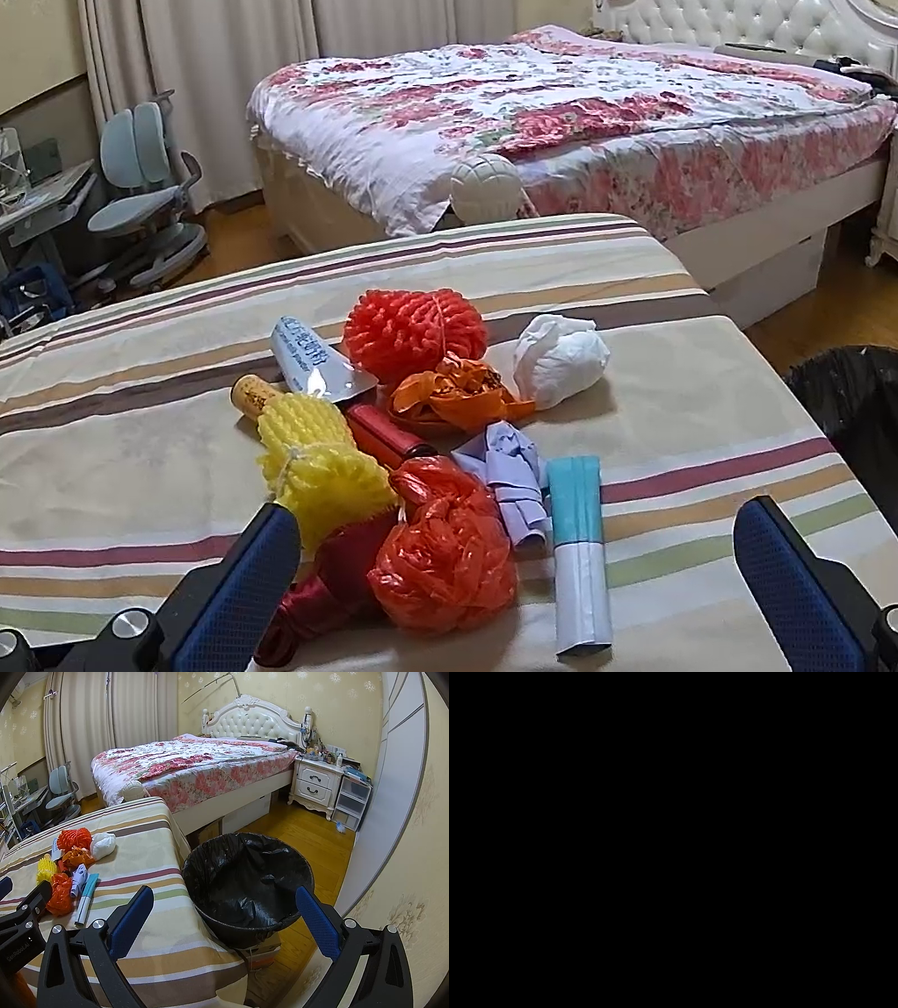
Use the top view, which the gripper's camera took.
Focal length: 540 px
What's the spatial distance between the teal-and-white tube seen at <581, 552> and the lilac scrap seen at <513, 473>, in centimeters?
Approximately 4.4 cm.
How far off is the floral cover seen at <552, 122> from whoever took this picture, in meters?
I'd estimate 0.797 m.
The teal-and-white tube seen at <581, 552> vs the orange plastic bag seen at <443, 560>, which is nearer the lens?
The orange plastic bag is closer to the camera.
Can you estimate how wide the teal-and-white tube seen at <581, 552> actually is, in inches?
It measures about 0.8 in.
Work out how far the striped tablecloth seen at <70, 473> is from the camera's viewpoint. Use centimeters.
I'd say 25.4 cm.
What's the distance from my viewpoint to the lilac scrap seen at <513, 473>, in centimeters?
Its depth is about 22.2 cm.
